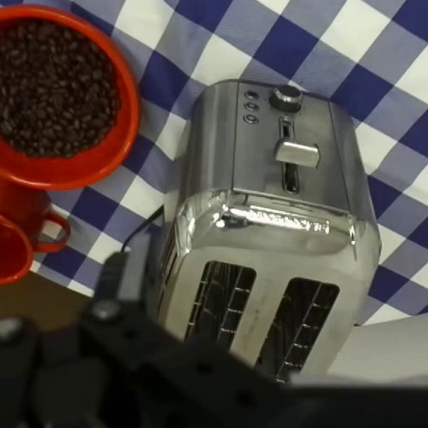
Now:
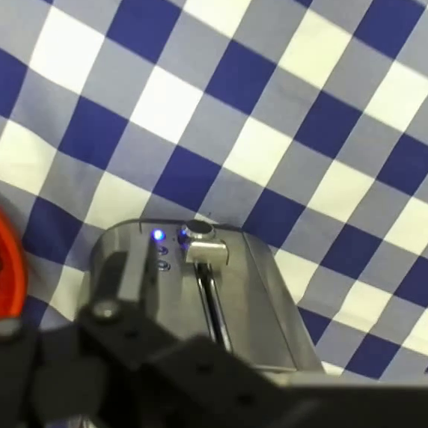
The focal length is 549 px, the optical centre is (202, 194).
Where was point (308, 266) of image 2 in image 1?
[387, 140]
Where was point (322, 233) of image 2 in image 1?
[405, 112]
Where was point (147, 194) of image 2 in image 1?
[247, 58]
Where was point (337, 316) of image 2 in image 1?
[407, 190]
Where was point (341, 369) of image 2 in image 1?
[403, 238]
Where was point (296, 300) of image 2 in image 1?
[369, 170]
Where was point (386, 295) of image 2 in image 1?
out of view
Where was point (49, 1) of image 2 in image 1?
out of view
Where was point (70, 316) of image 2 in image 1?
[172, 157]
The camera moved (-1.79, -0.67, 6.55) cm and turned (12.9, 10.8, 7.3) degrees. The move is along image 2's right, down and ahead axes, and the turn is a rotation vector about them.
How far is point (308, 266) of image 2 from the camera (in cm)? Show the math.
Match in image 1: (387, 140)
Lens distortion: small
With the camera's turn undone = (387, 140) rotated by (-12.9, -10.8, -7.3) degrees = (277, 248)
Disparity in x = 277 − 308 = -31 px
Pixels from centre = 277 − 202 = 75 px
Depth = (focal length × move right − pixels from centre × move ahead) ÷ disparity = (549 × (-1.79) − 75 × 6.55) ÷ (-31) = (-982.71 − 491.25) ÷ (-31) = -1473.96 ÷ (-31) = 47.5 cm
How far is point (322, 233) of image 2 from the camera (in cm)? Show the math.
Match in image 1: (405, 112)
Lens distortion: small
With the camera's turn undone = (405, 112) rotated by (-12.9, -10.8, -7.3) degrees = (288, 220)
Disparity in x = 288 − 322 = -34 px
Pixels from centre = 288 − 202 = 86 px
Depth = (focal length × move right − pixels from centre × move ahead) ÷ disparity = (549 × (-1.79) − 86 × 6.55) ÷ (-34) = (-982.71 − 563.3) ÷ (-34) = -1546.01 ÷ (-34) = 45.5 cm
